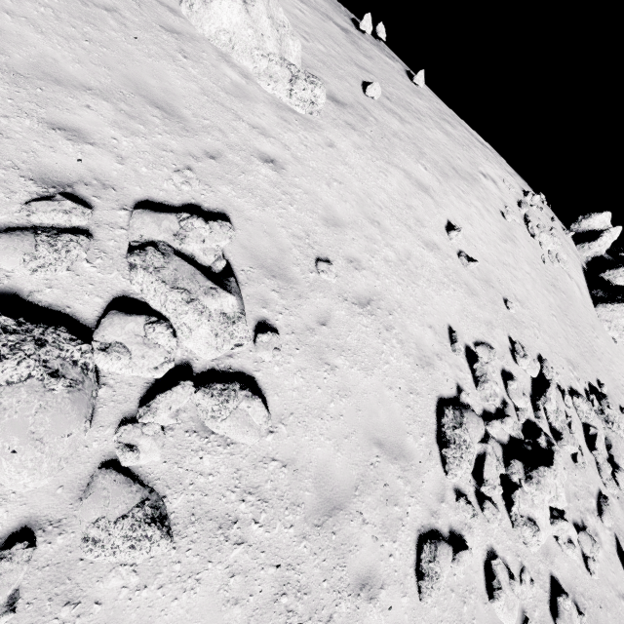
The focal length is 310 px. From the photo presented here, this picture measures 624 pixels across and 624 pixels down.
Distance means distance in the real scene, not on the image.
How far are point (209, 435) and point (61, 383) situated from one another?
1.80 metres

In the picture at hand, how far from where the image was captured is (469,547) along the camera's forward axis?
6.03 metres

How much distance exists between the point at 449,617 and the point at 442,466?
7.59 ft

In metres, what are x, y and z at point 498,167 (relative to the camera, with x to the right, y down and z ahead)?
(11.60, -9.00, 19.39)

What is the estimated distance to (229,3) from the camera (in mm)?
8242

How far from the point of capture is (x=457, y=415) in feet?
23.7

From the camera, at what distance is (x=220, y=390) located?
14.4 ft

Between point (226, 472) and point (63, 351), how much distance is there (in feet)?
8.05

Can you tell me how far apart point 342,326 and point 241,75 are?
7.55m

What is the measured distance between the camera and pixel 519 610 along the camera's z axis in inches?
241

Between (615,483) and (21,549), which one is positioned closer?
(21,549)

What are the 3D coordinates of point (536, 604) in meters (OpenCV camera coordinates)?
(4.66, 6.08, 6.47)

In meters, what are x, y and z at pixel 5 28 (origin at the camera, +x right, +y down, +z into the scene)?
(-5.06, -4.67, 5.15)

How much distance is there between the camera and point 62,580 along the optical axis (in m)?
2.94

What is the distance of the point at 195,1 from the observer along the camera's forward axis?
8.20m

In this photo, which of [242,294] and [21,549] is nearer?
[21,549]

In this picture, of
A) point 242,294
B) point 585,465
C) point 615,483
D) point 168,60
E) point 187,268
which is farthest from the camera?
point 615,483

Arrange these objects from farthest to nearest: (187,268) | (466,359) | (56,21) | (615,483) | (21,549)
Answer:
(615,483)
(466,359)
(56,21)
(187,268)
(21,549)

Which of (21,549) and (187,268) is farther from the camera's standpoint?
(187,268)

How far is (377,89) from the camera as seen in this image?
12422 mm

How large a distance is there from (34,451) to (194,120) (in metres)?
6.59

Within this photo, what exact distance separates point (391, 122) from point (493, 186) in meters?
7.93

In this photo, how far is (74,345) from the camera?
11.9 ft
